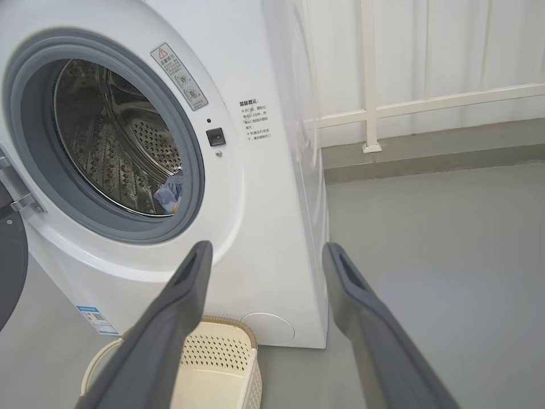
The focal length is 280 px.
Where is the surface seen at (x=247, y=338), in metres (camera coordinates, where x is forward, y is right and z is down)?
(0.460, -0.042, 0.223)

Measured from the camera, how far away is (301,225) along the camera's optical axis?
14.87 inches

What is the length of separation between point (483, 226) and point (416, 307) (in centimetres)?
34.4

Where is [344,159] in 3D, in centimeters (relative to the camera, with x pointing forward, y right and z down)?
(109.9, 27.9, -17.2)

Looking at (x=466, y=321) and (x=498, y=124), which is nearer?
(x=466, y=321)

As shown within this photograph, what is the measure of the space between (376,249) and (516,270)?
290mm

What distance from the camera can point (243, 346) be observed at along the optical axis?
47.8cm

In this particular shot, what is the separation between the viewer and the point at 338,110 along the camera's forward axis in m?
1.035

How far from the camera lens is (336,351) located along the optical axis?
52.8 centimetres

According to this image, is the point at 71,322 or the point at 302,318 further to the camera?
the point at 71,322

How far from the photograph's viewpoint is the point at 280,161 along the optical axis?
334 millimetres

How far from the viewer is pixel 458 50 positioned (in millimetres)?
911

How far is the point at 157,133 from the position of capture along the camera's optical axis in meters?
0.691

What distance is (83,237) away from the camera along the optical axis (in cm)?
49.7

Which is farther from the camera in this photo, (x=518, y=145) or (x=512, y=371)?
(x=518, y=145)

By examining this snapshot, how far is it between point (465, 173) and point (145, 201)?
106.2 cm

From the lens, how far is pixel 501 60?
2.976 ft

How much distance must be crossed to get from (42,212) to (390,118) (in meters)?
1.152

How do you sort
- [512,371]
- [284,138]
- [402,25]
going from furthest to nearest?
[402,25] > [512,371] > [284,138]

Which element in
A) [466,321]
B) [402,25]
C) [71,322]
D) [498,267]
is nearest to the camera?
[466,321]

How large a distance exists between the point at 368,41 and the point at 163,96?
75.4cm

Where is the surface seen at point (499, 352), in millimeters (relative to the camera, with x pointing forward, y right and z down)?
(468, 381, 248)

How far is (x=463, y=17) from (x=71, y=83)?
109.5 cm
